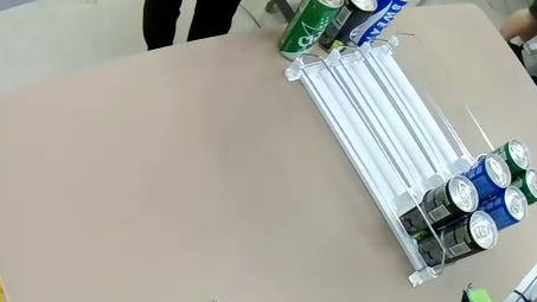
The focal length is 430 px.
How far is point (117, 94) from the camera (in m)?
0.519
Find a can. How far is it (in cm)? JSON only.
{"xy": [324, 0], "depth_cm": 56.3}
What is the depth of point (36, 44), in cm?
137.8
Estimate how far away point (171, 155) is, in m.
0.522
